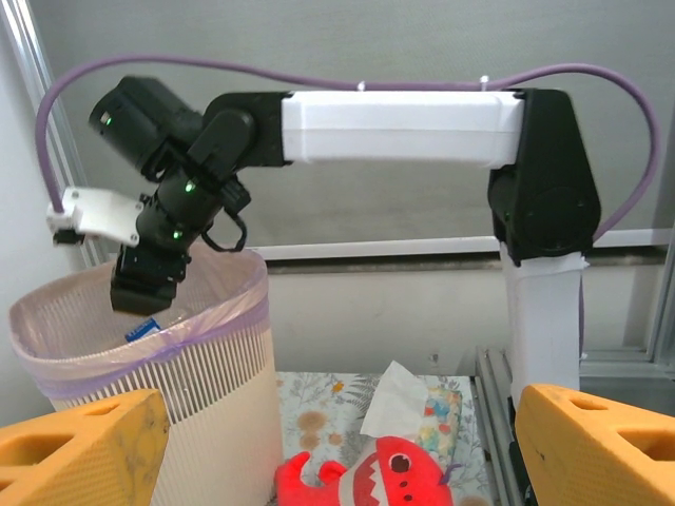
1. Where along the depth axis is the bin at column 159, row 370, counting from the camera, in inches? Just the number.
14.7
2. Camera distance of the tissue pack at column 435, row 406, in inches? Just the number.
22.9
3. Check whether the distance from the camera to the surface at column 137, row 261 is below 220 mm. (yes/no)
No
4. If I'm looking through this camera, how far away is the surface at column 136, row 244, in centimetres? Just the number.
38.8
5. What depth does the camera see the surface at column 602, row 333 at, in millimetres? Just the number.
777
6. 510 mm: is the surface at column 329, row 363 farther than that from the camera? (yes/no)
Yes
